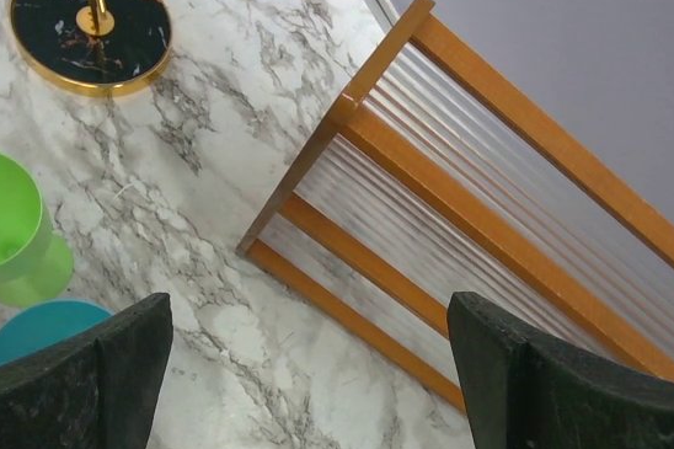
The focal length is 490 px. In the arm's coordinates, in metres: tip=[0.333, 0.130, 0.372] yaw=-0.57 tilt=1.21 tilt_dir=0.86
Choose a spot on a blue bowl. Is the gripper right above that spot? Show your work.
Blue bowl: at (53, 321)
Where the gripper would land: (194, 363)
Gap right in the picture ≈ -0.100 m
Gap up in the picture ≈ 0.015 m
Picture right, in the arm's axes = (cos(yaw), sin(yaw)) = (cos(-0.57), sin(-0.57)) = (0.842, -0.540)
Picture up, in the arm's axes = (-sin(yaw), cos(yaw)) = (0.540, 0.842)
Move = gap right × picture right + gap up × picture up = -0.100 × (0.842, -0.540) + 0.015 × (0.540, 0.842) = (-0.076, 0.067) m
Goal = tip + move = (0.333, 0.130) + (-0.076, 0.067) = (0.257, 0.197) m
Length of the move = √((-0.076)² + 0.067²) = 0.101 m
Lined up (within 0.02 m)? 0.101 ≥ 0.02, so no
